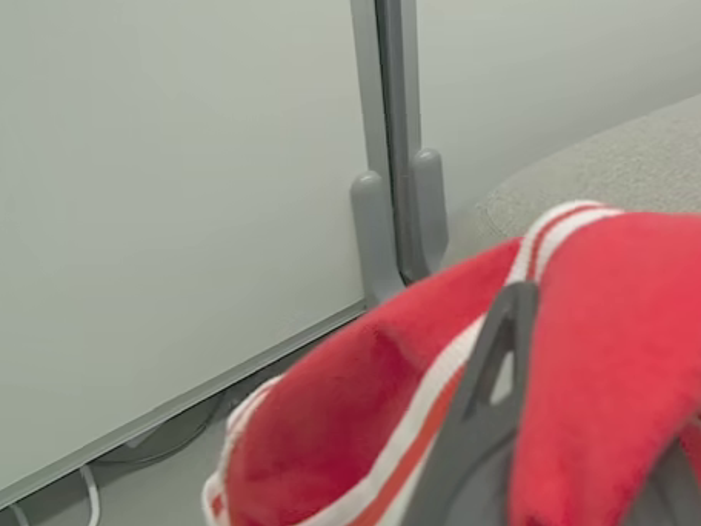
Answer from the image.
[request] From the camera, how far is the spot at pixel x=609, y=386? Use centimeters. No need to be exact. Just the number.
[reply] 7
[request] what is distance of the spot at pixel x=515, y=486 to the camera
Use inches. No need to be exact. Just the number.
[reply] 3
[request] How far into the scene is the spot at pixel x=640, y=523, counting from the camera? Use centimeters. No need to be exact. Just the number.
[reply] 6
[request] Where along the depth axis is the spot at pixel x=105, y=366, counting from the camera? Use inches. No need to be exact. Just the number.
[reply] 30
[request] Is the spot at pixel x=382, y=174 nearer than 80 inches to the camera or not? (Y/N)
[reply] Y
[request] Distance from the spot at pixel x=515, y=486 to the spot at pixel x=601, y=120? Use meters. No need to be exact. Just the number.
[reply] 1.03
